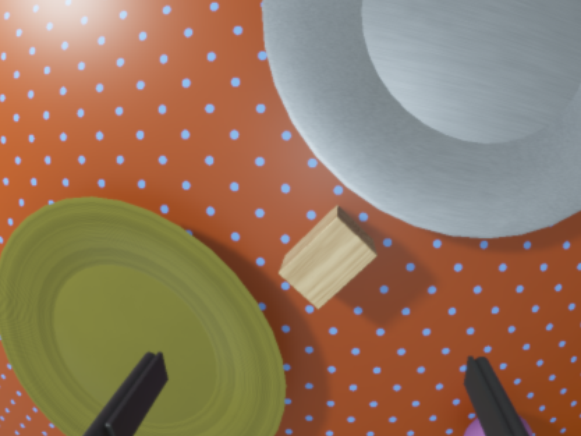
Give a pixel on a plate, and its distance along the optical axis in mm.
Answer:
(463, 43), 220 mm

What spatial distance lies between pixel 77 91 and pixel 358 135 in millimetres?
195

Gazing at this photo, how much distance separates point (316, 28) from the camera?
0.221m

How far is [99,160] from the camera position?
26.8cm

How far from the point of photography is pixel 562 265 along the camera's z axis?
24.9 centimetres

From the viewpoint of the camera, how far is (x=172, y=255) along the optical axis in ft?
0.861

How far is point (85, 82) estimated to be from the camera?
0.256m

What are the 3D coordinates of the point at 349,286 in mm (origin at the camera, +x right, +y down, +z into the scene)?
(38, 45, 269)

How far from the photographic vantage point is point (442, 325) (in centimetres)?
26.9

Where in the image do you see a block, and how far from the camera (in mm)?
(328, 257), 232 mm

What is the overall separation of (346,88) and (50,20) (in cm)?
22.1

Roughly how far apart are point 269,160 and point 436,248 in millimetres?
120

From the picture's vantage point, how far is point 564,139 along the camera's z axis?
221mm

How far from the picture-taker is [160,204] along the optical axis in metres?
0.270

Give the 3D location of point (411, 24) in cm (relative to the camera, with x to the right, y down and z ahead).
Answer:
(6.9, -11.5, 22.1)
